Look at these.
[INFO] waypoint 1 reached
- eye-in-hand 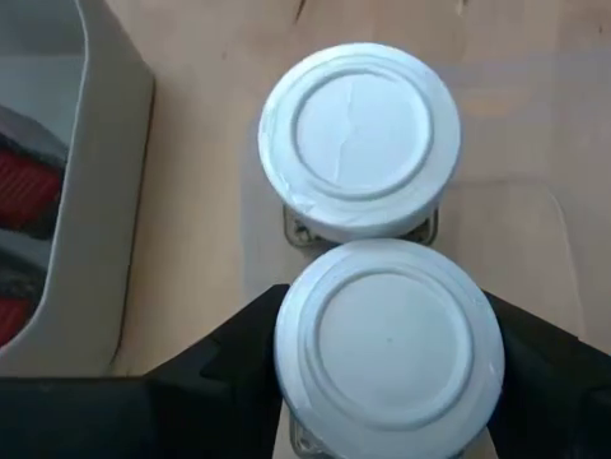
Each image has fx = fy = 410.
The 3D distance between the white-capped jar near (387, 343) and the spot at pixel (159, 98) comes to 0.206 m.
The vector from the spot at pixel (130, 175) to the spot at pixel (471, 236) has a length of 0.171 m.
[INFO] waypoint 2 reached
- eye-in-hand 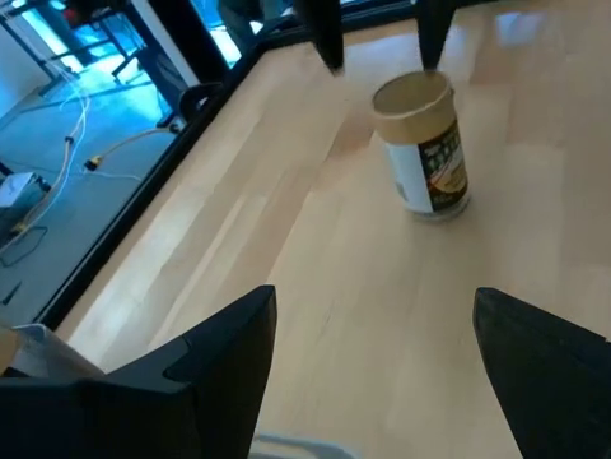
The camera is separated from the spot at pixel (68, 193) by 2.998 m.
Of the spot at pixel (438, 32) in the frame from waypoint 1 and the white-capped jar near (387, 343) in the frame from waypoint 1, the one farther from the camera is the spot at pixel (438, 32) in the frame from waypoint 1.
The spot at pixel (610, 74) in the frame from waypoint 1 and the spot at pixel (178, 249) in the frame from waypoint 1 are 0.233 m apart.
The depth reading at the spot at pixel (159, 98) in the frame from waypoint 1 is 0.232 m.
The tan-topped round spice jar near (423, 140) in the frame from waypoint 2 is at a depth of 0.286 m.
